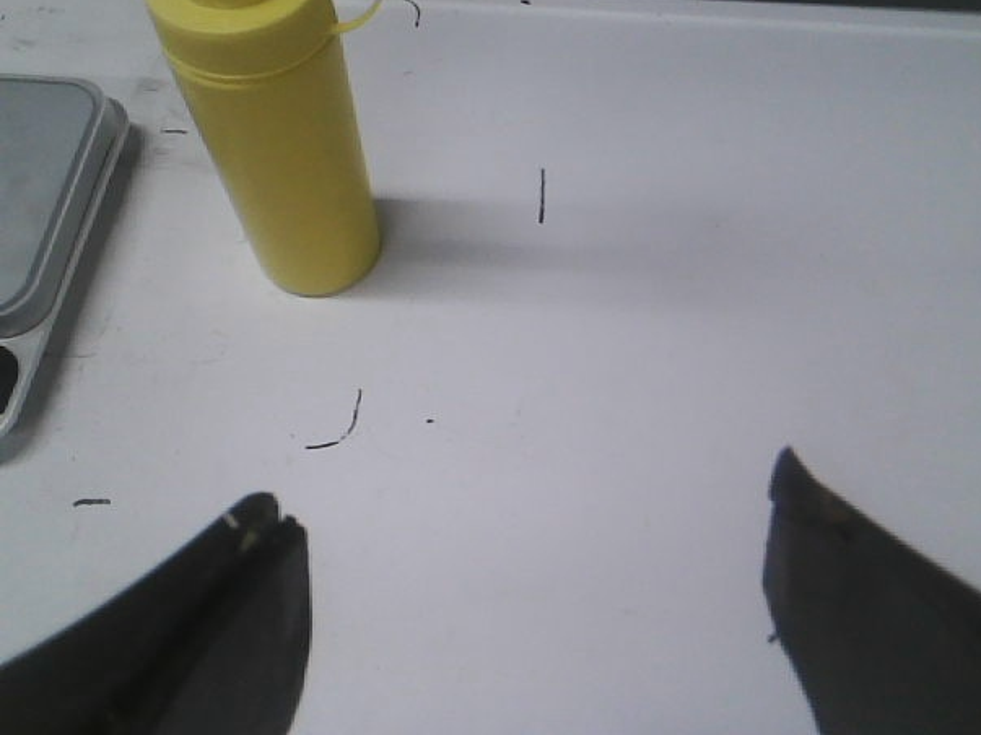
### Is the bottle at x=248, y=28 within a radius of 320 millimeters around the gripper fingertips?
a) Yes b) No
a

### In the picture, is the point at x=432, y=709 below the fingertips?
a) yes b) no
a

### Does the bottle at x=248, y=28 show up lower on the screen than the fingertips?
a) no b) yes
a

